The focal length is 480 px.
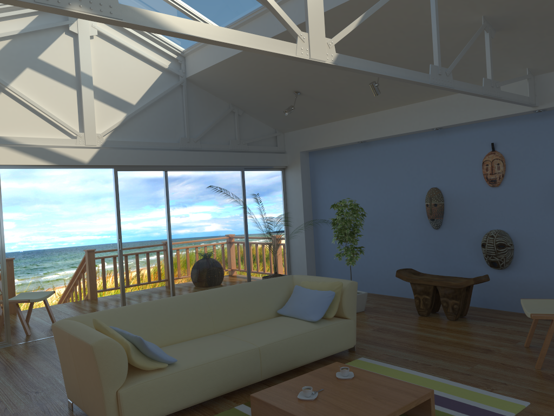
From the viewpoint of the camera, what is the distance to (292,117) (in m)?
7.30

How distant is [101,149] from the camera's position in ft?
19.6

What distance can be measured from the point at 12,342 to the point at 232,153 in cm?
376

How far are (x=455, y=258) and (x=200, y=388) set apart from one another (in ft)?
12.8

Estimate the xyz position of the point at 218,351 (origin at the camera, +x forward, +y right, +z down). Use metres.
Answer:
(3.47, -0.42, 1.04)

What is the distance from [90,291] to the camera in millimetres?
7835

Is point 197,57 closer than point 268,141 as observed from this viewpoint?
Yes

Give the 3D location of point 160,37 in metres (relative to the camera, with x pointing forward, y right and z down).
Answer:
(6.52, -1.58, -2.32)

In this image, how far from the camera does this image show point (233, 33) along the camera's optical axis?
8.25 ft

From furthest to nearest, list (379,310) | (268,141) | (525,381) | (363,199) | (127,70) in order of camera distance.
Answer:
(268,141), (363,199), (127,70), (379,310), (525,381)

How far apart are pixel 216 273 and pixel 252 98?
8.56 feet

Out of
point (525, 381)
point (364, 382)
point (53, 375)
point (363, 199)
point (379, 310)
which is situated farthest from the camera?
point (363, 199)

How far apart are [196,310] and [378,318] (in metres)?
2.42

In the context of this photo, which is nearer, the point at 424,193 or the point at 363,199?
the point at 424,193

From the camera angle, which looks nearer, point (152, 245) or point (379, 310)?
point (379, 310)

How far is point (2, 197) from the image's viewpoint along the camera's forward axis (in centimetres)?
1115

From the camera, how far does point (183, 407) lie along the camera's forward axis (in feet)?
10.4

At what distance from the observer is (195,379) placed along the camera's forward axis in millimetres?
3234

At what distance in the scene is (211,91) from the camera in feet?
23.2

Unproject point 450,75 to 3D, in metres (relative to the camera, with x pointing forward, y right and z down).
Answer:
(3.90, 1.41, -1.08)

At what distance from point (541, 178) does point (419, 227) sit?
1.63m

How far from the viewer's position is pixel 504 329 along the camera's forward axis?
15.7 ft

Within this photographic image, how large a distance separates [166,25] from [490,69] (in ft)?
10.6
